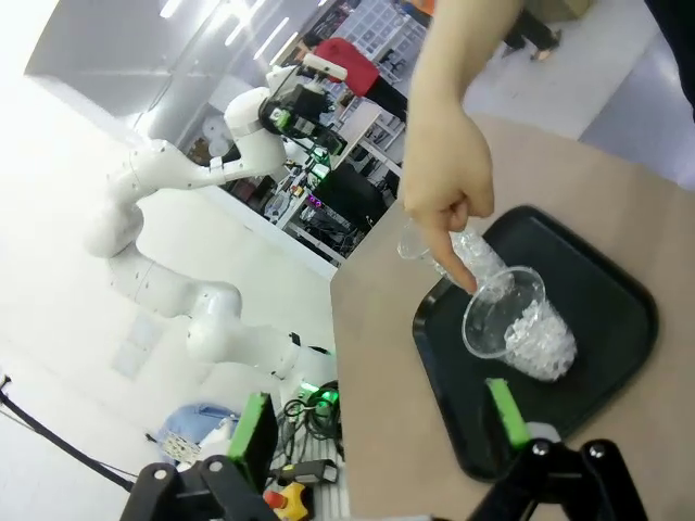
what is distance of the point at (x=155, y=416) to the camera 54.6 in
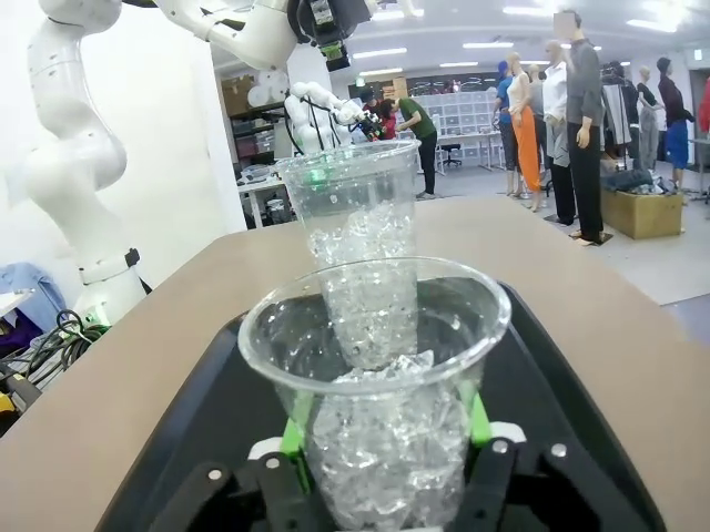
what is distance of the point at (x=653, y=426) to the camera 5.9 in
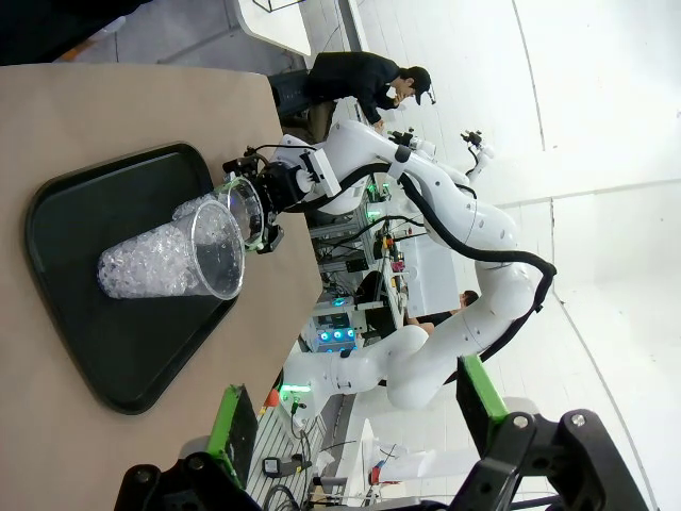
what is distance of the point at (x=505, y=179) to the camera 141.8 in
